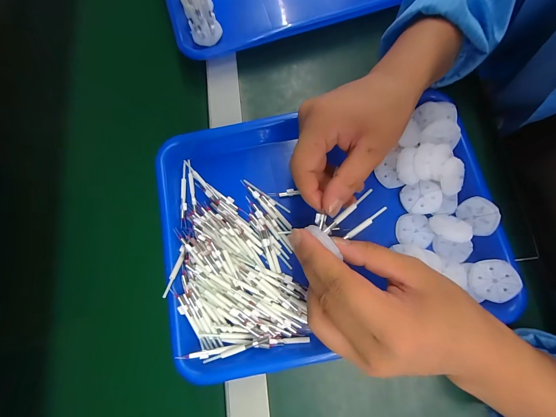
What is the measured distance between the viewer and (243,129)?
0.936 feet

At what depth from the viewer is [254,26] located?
34.3 cm

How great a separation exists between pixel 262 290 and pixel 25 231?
2.399 ft

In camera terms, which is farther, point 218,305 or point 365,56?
point 365,56

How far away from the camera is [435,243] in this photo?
26.9 centimetres

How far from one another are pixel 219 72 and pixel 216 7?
92mm

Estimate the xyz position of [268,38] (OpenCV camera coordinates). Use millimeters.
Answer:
(-12, -217, 330)

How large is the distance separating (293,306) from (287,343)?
3.4 centimetres

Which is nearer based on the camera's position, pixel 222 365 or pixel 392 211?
pixel 222 365

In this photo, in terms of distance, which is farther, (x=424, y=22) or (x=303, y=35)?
(x=303, y=35)

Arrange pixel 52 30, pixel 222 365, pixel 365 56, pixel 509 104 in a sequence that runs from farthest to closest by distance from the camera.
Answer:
pixel 52 30 > pixel 365 56 > pixel 509 104 > pixel 222 365

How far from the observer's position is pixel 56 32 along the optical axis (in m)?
1.525

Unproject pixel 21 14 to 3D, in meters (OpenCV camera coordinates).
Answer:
(-1.383, -1.044, 1.389)

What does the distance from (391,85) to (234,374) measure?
11.02 inches

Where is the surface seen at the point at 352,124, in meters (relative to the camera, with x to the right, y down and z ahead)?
(0.056, -0.063, 0.194)

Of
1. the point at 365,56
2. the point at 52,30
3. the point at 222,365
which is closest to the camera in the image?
the point at 222,365

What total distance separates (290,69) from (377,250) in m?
0.257

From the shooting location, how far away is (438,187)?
0.873 ft

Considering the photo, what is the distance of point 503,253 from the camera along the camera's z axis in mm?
248

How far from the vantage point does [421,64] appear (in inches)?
8.66

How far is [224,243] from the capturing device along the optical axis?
0.874 ft

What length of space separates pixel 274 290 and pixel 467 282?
7.52 inches

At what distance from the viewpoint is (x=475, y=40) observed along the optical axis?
0.237 metres
